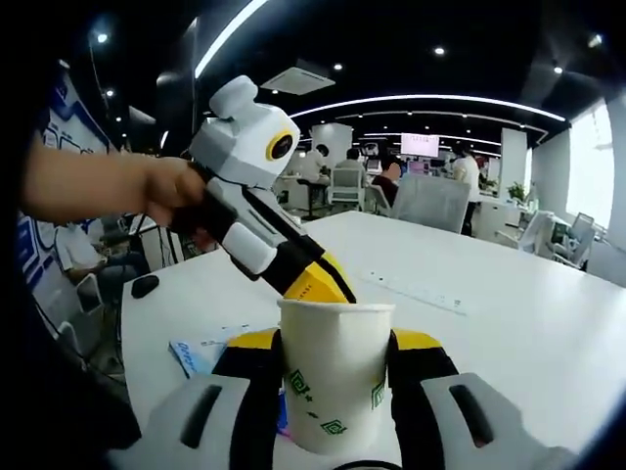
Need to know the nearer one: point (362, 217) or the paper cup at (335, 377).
the paper cup at (335, 377)
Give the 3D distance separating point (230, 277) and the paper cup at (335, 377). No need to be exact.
50 cm
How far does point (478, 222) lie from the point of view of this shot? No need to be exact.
238 cm
